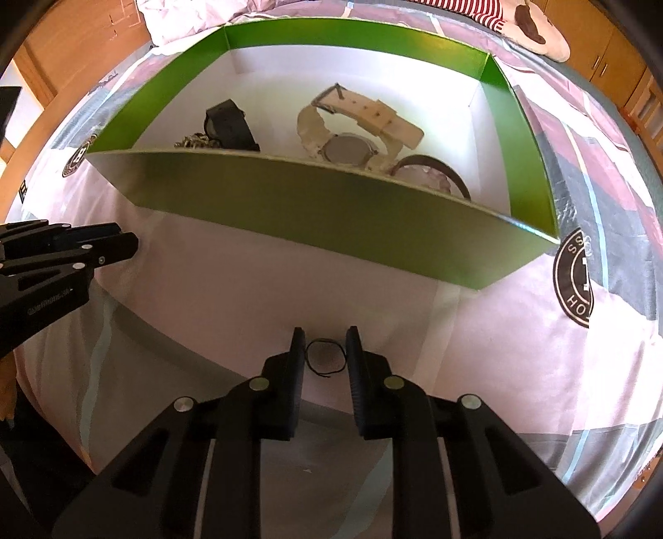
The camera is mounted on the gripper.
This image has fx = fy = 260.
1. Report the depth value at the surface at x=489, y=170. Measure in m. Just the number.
0.147
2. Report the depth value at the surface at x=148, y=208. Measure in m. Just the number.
0.165
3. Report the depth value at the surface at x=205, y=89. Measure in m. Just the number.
0.194
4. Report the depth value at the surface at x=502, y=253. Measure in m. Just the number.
0.093
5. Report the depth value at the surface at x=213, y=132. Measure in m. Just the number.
0.166
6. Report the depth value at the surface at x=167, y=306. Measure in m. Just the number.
0.140
